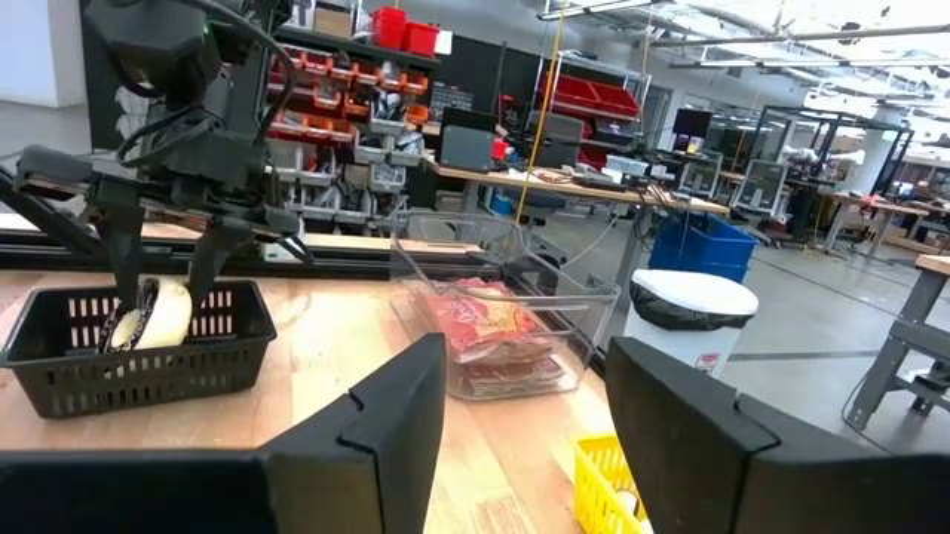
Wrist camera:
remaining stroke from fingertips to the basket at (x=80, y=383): 16.3 centimetres
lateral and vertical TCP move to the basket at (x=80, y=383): 26.5 centimetres to the left / 12.0 centimetres down
